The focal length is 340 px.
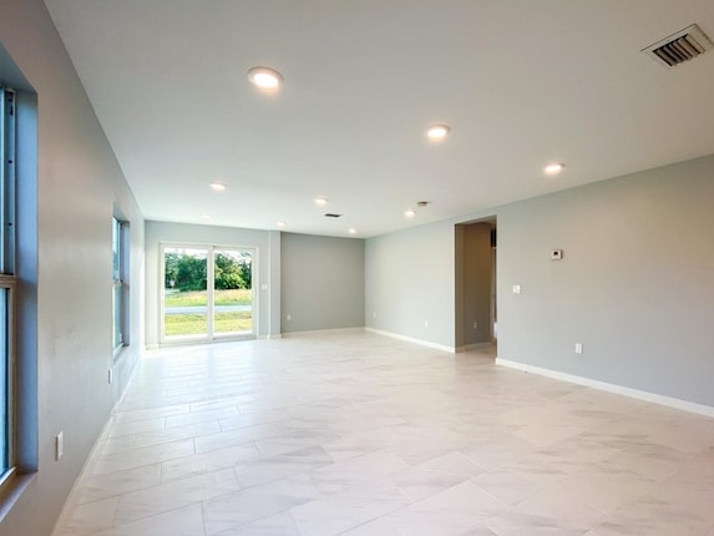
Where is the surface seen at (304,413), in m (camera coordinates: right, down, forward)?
(-0.51, 1.44, 3.36)

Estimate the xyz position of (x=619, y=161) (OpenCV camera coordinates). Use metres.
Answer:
(2.68, -1.08, 3.39)

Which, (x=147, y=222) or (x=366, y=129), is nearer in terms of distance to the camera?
(x=366, y=129)

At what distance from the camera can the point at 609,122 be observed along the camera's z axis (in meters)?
2.55

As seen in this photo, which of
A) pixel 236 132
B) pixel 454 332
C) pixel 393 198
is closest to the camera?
pixel 236 132

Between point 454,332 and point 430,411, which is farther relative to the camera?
point 454,332

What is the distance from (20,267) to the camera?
1.48 metres

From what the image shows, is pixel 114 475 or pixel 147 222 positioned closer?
pixel 114 475

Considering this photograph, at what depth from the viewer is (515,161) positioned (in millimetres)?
3400

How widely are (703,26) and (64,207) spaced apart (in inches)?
132

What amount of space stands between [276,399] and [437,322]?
3807mm

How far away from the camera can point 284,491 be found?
2.09 metres

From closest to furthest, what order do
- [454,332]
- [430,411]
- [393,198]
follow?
1. [430,411]
2. [393,198]
3. [454,332]

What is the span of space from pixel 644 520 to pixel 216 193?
5.21 metres

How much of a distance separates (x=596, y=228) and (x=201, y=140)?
446 centimetres

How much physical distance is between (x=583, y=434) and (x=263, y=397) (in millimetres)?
3159

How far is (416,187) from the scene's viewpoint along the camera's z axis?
435 cm

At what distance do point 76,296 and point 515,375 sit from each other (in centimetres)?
480

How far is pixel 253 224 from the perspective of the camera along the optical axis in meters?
7.25

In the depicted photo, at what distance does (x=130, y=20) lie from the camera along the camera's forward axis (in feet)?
5.41

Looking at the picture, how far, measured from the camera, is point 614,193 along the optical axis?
3.93 meters

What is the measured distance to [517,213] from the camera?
16.6 feet

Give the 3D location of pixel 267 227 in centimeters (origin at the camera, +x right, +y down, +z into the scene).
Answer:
(-193, -87, 753)
